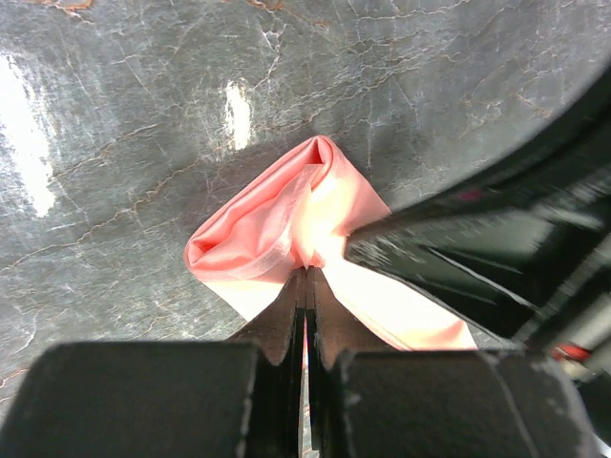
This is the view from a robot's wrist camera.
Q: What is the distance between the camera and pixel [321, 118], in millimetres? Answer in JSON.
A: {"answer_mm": 164}
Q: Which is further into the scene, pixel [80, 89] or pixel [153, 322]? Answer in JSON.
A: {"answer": "pixel [153, 322]"}
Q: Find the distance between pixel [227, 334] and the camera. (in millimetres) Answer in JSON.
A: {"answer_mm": 192}
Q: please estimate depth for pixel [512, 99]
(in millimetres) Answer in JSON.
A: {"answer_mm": 207}
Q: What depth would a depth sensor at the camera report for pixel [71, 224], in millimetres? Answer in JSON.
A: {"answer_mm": 139}
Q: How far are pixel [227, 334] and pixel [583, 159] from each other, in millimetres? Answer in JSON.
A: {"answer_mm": 166}
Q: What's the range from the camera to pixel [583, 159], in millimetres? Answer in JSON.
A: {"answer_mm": 108}
